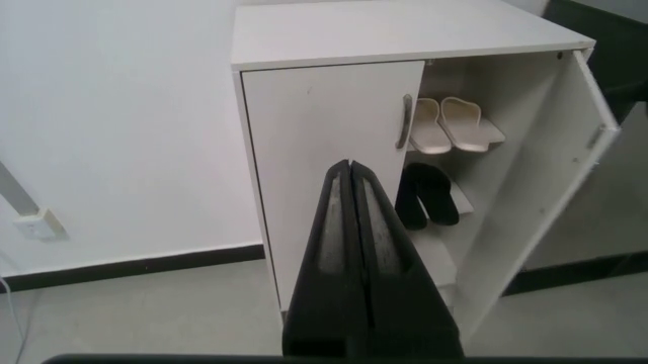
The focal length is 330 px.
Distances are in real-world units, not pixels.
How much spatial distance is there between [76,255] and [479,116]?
3.781 ft

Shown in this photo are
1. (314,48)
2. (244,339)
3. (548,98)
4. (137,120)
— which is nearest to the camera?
(314,48)

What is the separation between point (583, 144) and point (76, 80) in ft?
3.06

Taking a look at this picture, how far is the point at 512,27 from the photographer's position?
0.52 meters

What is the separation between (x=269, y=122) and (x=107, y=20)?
0.41 meters

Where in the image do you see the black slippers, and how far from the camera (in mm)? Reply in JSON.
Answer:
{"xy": [430, 197], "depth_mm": 830}

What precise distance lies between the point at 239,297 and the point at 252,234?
0.658ft

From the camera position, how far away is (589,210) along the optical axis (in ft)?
2.62

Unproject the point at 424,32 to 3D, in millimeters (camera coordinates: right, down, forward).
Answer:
(151, -229, 493)

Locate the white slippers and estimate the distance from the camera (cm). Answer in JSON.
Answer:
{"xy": [456, 121], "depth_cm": 68.1}

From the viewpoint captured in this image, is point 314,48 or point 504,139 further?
point 504,139

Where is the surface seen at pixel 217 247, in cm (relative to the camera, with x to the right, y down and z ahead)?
(-33.7, 19.4, 105.4)

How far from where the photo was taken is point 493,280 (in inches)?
31.21

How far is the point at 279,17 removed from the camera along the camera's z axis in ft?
1.80

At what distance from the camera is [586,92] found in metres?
0.51

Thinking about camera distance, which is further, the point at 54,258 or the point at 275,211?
the point at 54,258

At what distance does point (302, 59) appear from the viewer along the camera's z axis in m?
0.41

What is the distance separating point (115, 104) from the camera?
0.70 meters

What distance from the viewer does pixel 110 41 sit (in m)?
0.63
